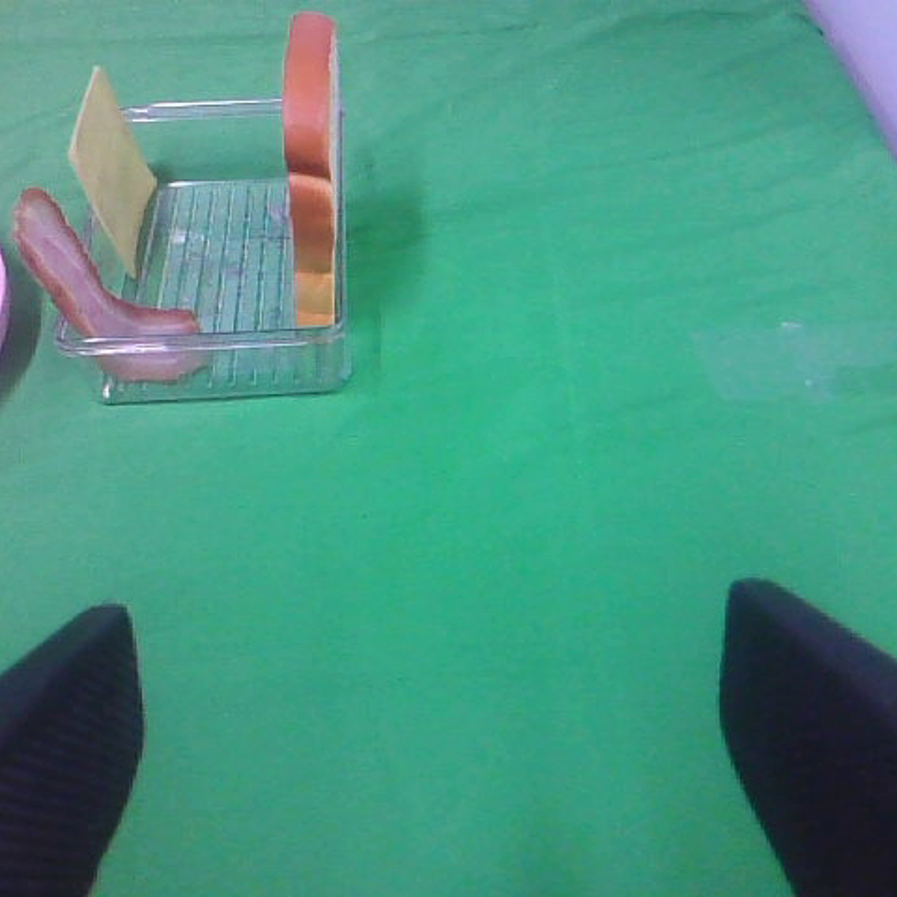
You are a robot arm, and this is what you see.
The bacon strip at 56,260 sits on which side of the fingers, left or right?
My answer: left.
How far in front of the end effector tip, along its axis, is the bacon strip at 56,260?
326 millimeters along the approach axis.
